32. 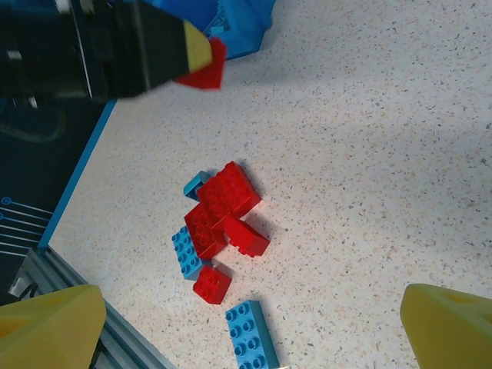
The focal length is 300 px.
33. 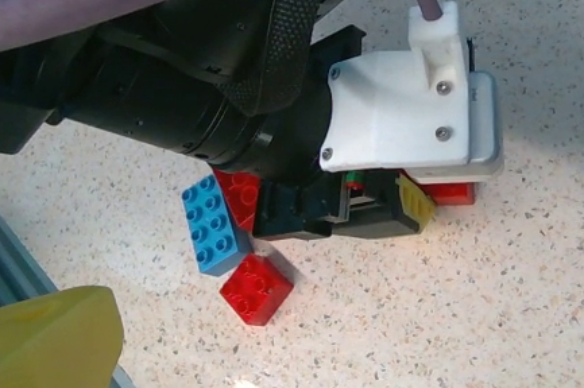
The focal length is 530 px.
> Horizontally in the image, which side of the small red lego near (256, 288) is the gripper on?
Right.
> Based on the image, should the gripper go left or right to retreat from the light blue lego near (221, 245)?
Right.
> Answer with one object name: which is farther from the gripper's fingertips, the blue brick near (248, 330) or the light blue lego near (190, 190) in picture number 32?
The light blue lego.
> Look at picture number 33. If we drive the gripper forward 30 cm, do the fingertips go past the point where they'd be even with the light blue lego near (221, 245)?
Yes.
